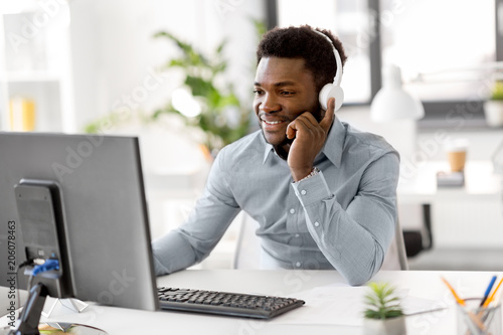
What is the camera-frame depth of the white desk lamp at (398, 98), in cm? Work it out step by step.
Edge pixels: (393, 63), (393, 121)
Actual span parallel to the image plane ~ 23.5 cm
Span in the image = 121 - 63 = 58 px
Focal length ~ 1190 px
Depth = focal length * actual span / span in the image = 1190 * 23.5 / 58 = 482.2 cm
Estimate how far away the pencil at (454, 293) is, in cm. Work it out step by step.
Edge pixels: (440, 277), (464, 305)
Actual span parallel to the image plane ~ 7.3 cm
Span in the image = sqrt((464 - 440)**2 + (305 - 277)**2) = 37 px
Depth = focal length * actual span / span in the image = 1190 * 7.3 / 37 = 234.8 cm
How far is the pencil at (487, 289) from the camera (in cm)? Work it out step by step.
Edge pixels: (495, 275), (480, 307)
Actual span parallel to the image plane ~ 7.0 cm
Span in the image = sqrt((495 - 480)**2 + (307 - 275)**2) = 35 px
Depth = focal length * actual span / span in the image = 1190 * 7.0 / 35 = 238.0 cm
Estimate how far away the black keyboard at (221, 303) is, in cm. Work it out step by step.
Edge pixels: (157, 292), (301, 306)
Actual span parallel to the image plane ~ 32.6 cm
Span in the image = sqrt((301 - 157)**2 + (306 - 292)**2) = 145 px
Depth = focal length * actual span / span in the image = 1190 * 32.6 / 145 = 267.5 cm
